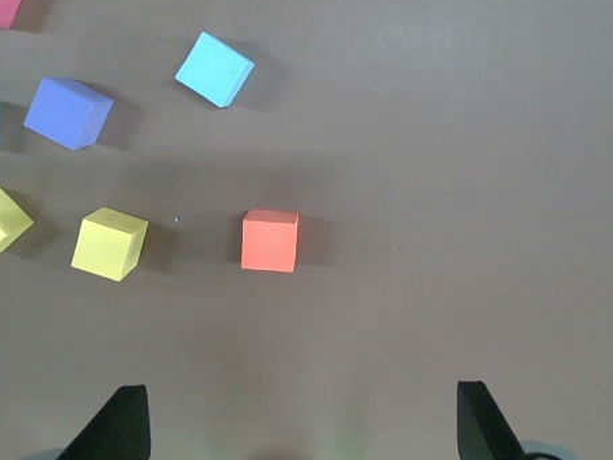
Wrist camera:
Suppose this picture is shown in a mirrored, selfie-style preview. Does the purple block at pixel x=68, y=111 appear on the right or left side of the blue block at pixel x=216, y=71?
right
Pushing the purple block at pixel x=68, y=111 leftward: does that bring it nearer the image centre?
no
From this camera angle, which side of the yellow cube at pixel x=110, y=234 should you avoid searching to find the blue block at pixel x=216, y=71: right or left?
left
Suppose the yellow cube at pixel x=110, y=234 moved straight down the image without any sideways drift. Would it end up in the right half of the frame?
no
